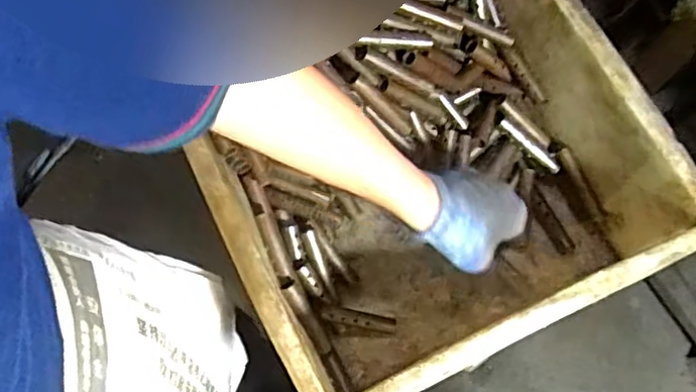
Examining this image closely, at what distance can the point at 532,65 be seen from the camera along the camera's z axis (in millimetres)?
625

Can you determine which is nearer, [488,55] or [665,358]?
[488,55]

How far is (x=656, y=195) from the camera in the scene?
52.8cm

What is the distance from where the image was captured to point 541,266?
635mm

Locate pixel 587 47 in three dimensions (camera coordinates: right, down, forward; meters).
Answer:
(0.198, -0.122, 0.526)

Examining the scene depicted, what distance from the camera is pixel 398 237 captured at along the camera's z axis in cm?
64.5

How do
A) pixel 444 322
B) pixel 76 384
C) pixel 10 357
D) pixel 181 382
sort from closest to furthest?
1. pixel 10 357
2. pixel 76 384
3. pixel 181 382
4. pixel 444 322

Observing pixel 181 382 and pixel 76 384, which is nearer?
pixel 76 384

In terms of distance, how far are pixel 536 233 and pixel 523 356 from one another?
635mm

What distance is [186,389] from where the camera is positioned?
0.455m

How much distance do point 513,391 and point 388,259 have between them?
686 mm

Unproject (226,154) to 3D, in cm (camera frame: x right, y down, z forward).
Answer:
(-10.4, -3.6, 54.2)

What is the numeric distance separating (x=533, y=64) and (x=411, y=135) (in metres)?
0.142

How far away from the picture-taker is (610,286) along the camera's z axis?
468 mm

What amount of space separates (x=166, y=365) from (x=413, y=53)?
0.342 meters

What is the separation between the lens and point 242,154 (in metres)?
0.552

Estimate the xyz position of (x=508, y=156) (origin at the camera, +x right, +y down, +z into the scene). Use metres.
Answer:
(0.163, -0.040, 0.644)

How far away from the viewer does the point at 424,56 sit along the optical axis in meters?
0.591

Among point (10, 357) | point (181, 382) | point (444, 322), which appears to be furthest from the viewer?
point (444, 322)

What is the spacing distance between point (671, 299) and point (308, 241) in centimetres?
93.1

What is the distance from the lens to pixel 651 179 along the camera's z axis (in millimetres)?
527

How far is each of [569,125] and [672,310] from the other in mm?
817

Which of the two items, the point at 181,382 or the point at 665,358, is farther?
the point at 665,358
